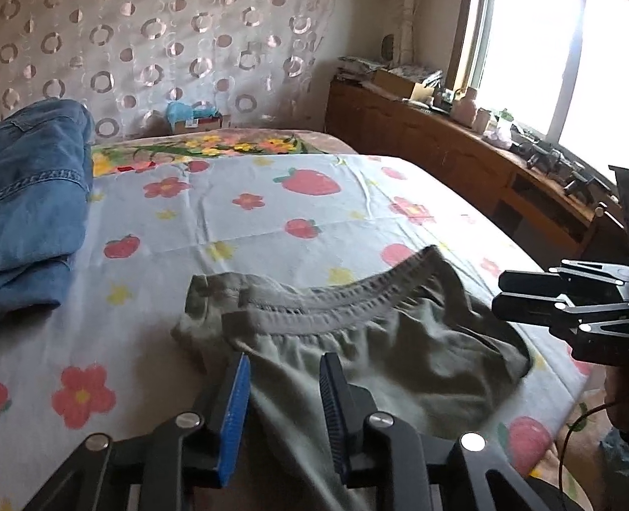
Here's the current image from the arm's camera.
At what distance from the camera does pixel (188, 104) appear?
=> 1.7 m.
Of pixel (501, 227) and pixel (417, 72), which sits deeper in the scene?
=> Pixel (417, 72).
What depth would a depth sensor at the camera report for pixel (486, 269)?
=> 0.3 m.
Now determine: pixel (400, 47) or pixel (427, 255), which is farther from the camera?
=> Pixel (400, 47).
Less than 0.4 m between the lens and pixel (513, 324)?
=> Yes.
